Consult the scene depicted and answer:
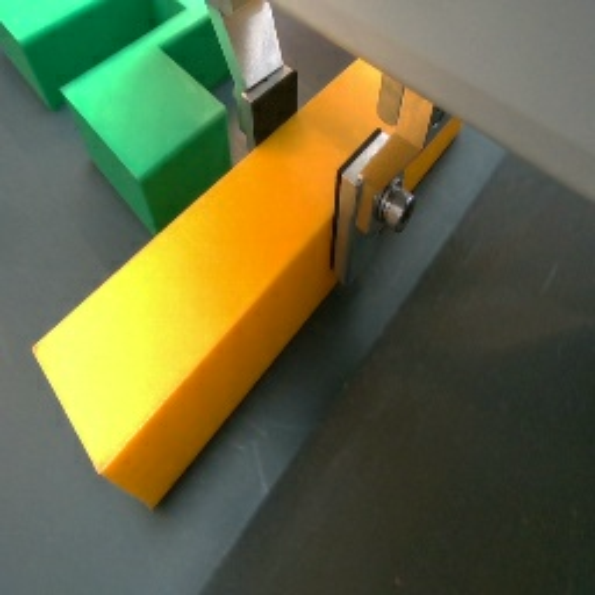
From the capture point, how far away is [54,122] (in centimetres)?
19.5

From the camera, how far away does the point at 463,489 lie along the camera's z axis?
0.244 feet

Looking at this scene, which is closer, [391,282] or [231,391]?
[231,391]

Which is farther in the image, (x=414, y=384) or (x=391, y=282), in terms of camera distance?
(x=391, y=282)

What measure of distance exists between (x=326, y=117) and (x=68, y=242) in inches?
4.77

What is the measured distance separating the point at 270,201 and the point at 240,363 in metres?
0.041

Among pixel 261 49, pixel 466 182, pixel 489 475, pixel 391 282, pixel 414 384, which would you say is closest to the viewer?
pixel 489 475

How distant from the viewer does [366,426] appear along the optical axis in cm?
10.6

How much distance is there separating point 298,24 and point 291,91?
12.7cm

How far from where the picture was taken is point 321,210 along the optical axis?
119mm

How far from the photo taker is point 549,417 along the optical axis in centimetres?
7.4

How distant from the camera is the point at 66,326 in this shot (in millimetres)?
103

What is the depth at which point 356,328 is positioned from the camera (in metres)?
0.146

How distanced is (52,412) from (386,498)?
11.9 centimetres

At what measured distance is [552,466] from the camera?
0.067m

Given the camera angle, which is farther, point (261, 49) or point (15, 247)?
point (15, 247)

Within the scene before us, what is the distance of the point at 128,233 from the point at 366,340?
111 millimetres

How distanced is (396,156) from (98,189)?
0.469 ft

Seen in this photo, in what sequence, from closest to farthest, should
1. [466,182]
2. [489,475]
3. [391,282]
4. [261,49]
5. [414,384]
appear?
[489,475] → [414,384] → [261,49] → [391,282] → [466,182]

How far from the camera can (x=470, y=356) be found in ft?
0.324

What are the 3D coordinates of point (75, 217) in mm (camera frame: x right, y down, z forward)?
(-101, -28, 169)

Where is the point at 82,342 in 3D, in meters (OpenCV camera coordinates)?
(-0.058, 0.010, 0.101)

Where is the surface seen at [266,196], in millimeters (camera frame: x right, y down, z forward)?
(-8, -25, 122)
